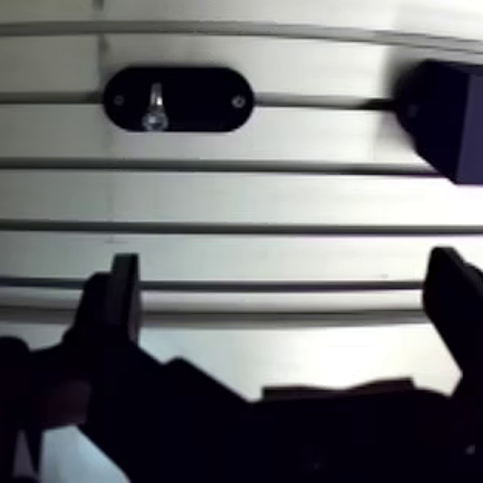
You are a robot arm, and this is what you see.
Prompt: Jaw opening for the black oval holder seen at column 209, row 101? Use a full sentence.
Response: Edge to edge, the black oval holder seen at column 209, row 101 spans 1.8 in.

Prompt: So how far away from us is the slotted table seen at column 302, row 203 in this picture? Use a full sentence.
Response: The camera is separated from the slotted table seen at column 302, row 203 by 17.5 in.

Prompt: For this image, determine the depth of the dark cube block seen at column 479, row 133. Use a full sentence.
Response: The camera's distance to the dark cube block seen at column 479, row 133 comes out to 13.8 in.

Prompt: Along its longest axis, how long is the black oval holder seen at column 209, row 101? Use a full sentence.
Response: The longest side of the black oval holder seen at column 209, row 101 is approximately 4.2 in.

